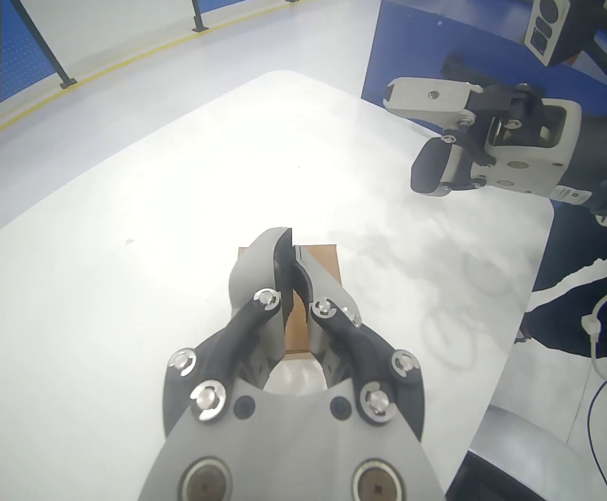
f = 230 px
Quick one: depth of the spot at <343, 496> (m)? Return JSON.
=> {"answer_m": 0.044}
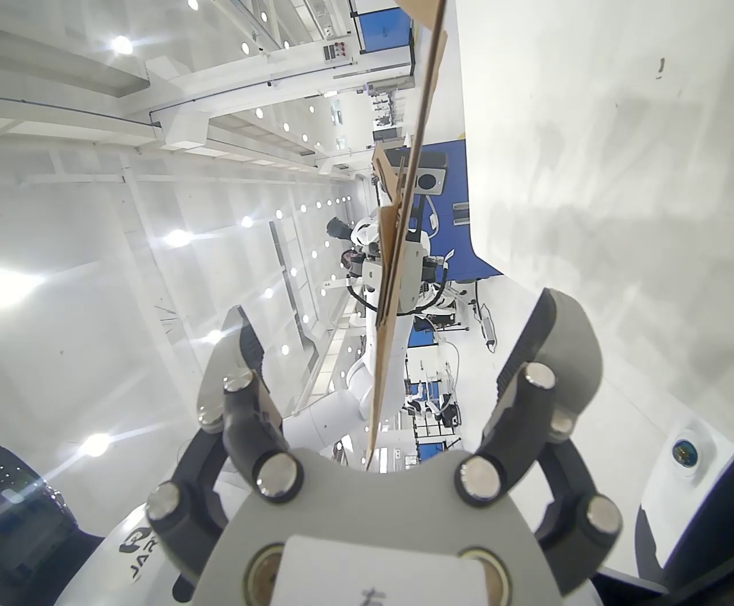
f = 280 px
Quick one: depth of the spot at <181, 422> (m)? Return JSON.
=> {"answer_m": 3.609}
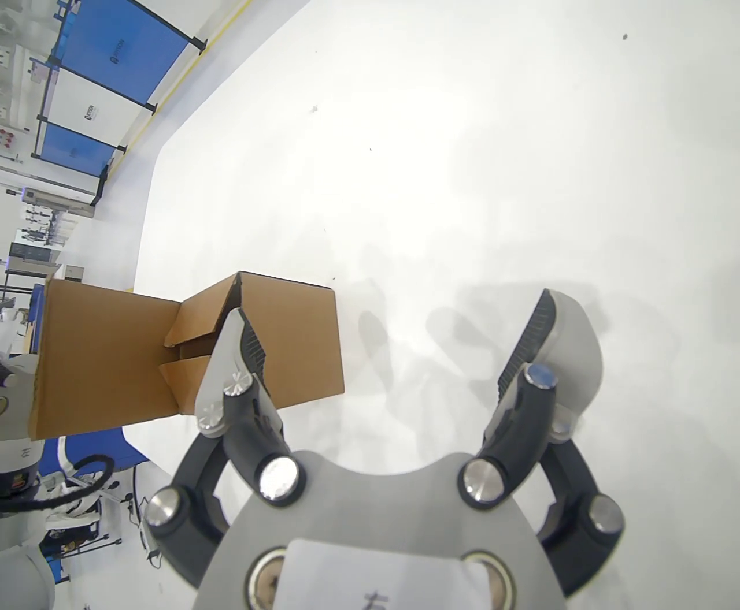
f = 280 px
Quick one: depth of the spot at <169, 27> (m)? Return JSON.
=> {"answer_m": 2.686}
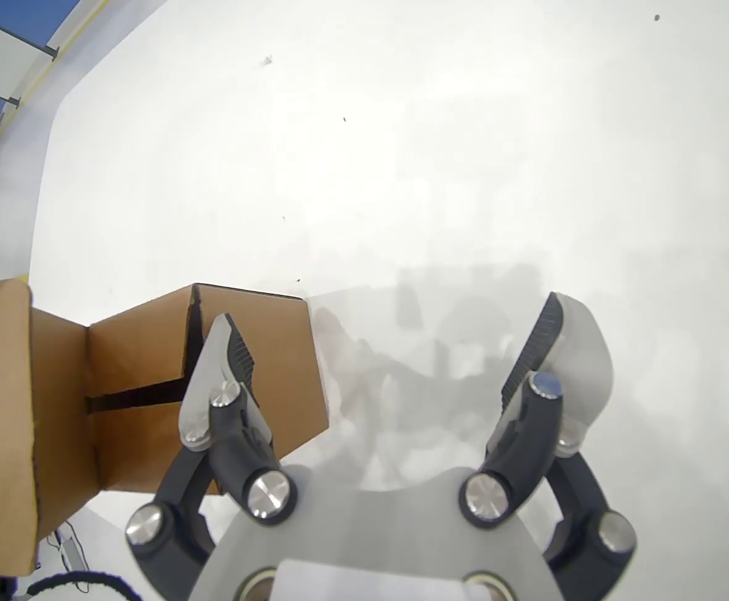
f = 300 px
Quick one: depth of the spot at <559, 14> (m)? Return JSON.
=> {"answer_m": 0.139}
